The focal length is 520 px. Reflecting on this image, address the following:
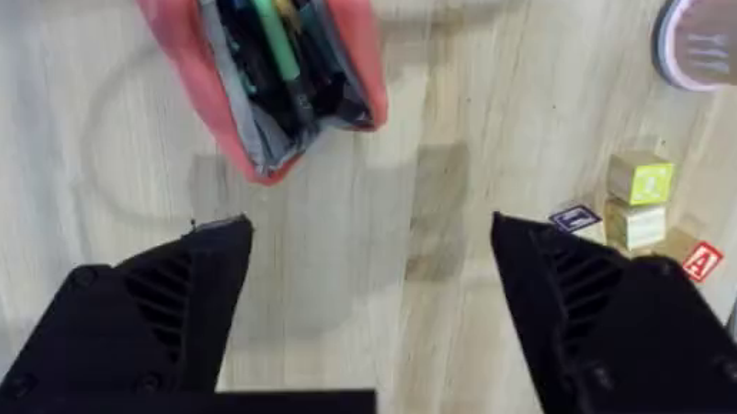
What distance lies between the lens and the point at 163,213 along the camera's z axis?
35.2 cm

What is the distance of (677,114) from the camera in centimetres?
39.1

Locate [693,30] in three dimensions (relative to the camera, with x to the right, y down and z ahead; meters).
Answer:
(0.209, -0.114, 0.334)

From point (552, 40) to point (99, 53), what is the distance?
0.940ft

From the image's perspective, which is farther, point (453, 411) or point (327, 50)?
point (453, 411)

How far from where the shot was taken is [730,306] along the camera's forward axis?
1.585ft

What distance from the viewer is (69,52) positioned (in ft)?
0.99

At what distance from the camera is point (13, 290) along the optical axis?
355 mm

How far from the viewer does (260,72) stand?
28.8 cm

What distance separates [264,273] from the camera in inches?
15.09

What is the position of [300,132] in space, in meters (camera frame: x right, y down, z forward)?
(-0.039, -0.043, 0.297)

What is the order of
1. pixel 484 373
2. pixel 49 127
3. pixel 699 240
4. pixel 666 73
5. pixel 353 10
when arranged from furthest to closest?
pixel 484 373, pixel 699 240, pixel 666 73, pixel 49 127, pixel 353 10

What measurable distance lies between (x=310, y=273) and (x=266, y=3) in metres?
0.20

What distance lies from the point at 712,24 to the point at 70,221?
0.43 metres

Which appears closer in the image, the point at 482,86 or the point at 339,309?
the point at 482,86

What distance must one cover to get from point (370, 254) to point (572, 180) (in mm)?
163

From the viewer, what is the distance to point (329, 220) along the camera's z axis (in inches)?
14.76

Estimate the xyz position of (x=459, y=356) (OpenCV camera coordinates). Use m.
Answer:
(0.077, 0.127, 0.448)

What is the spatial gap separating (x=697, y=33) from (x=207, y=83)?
30.4 centimetres

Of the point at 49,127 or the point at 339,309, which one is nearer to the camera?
the point at 49,127

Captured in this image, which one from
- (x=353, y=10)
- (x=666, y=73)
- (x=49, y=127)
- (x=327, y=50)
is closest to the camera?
(x=353, y=10)

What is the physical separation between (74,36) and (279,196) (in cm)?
15.4

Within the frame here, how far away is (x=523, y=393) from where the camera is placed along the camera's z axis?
18.88 inches
